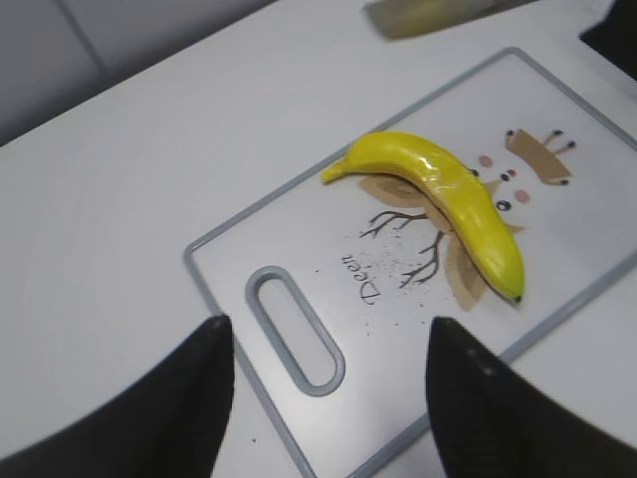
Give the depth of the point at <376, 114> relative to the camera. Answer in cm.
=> 46.4 centimetres.
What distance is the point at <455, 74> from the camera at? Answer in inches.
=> 18.5 inches.
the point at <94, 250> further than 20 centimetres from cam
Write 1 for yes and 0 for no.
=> 1
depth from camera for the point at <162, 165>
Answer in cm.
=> 47.3 centimetres.
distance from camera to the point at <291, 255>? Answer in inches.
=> 16.1 inches.
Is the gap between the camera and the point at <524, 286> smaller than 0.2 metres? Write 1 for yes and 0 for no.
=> 0
